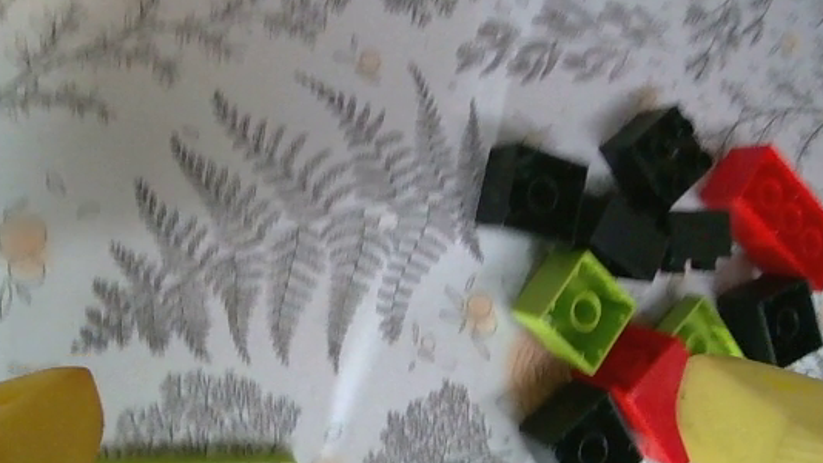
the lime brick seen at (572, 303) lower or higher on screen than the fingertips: Higher
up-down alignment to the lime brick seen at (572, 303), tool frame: Down 6.4 centimetres
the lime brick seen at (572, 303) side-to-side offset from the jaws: Right 6.8 centimetres
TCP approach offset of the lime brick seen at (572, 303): 10.4 centimetres
